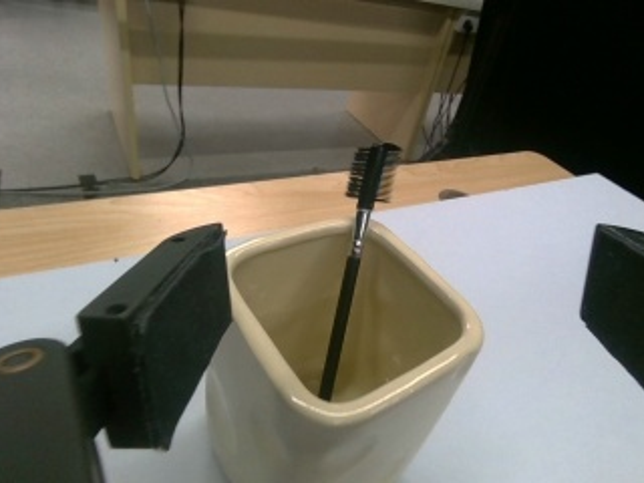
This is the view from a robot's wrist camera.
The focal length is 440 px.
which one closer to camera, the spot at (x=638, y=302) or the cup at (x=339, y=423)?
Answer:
The spot at (x=638, y=302) is closest.
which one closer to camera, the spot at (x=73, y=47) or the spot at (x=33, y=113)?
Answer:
The spot at (x=33, y=113) is closest.
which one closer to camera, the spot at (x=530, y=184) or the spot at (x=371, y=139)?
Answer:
The spot at (x=530, y=184) is closest.
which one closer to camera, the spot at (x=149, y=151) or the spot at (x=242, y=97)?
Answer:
The spot at (x=149, y=151) is closest.
